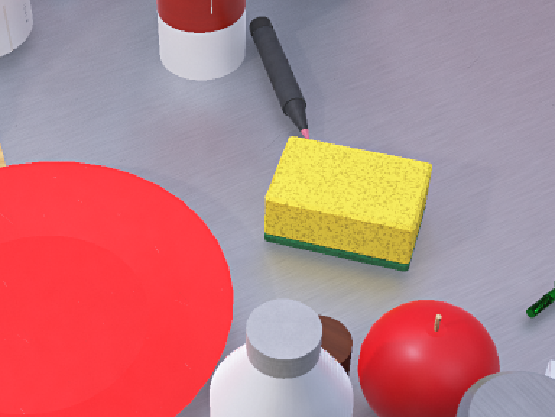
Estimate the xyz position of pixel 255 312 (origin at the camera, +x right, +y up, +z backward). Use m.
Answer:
(-0.009, -0.041, -0.457)

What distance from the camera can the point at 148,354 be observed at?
2.025ft

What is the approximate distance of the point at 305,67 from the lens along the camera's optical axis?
79.8 cm

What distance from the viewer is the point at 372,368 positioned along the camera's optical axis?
1.859 feet

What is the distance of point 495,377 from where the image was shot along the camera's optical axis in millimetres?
458

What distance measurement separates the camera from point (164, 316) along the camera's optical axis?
0.634 m

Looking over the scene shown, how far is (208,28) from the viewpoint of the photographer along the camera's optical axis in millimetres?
756

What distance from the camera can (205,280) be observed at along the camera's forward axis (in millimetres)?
641

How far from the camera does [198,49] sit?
2.520 ft

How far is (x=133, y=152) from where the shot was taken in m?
0.736
